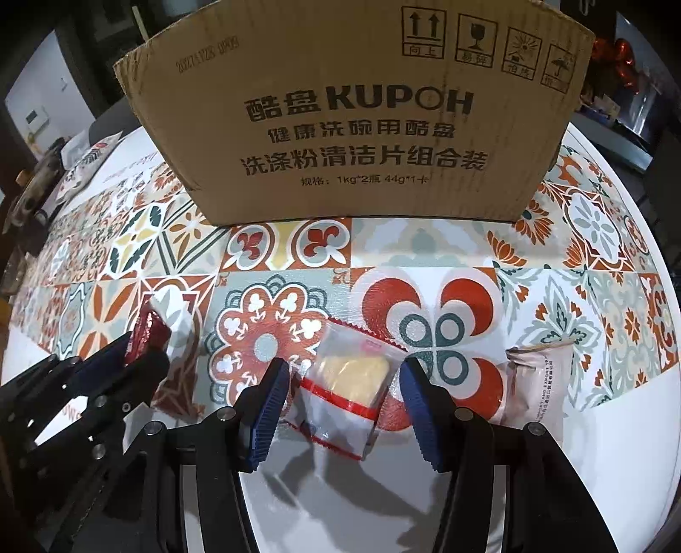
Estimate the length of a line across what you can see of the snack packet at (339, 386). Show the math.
Physical span ≈ 3.9 cm
Endpoints: (306, 372), (381, 403)
Apparent span = √((381 - 306)² + (403 - 372)²) = 81 px
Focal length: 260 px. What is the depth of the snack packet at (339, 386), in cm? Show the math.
Depth = focal length · physical span / apparent span = 260 · 3.9 / 81 = 12.5 cm
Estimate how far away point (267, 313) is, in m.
0.150
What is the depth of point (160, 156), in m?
0.283
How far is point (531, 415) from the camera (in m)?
0.086
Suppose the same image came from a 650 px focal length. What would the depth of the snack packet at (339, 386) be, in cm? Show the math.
Depth = focal length · physical span / apparent span = 650 · 3.9 / 81 = 31.3 cm
